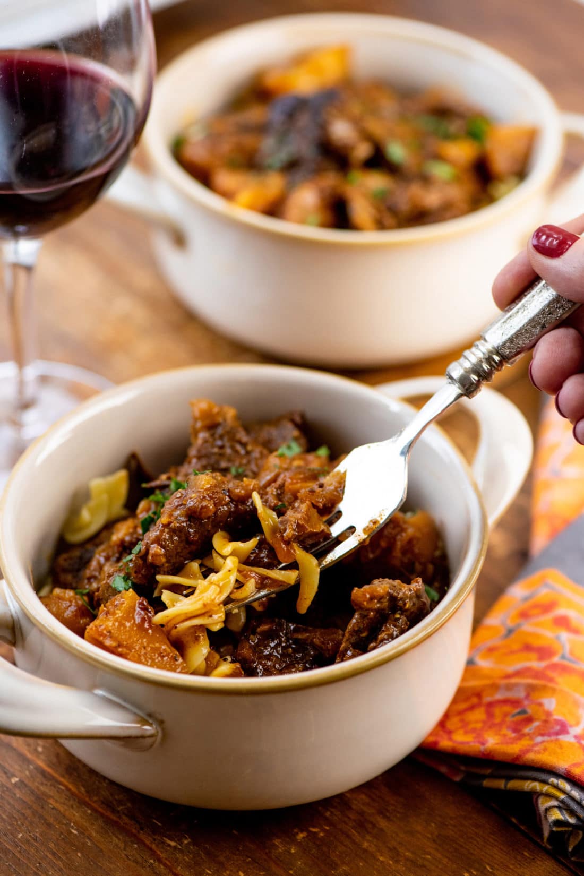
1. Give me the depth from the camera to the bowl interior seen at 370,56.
60.8 cm.
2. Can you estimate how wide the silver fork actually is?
2.2 cm.
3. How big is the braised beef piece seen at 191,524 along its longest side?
3.8 cm.
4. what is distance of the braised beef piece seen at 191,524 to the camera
37.5 cm.
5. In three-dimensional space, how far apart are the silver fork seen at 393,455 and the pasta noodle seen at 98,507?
8.3 cm.
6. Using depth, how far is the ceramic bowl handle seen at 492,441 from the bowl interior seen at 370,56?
24.1 cm.
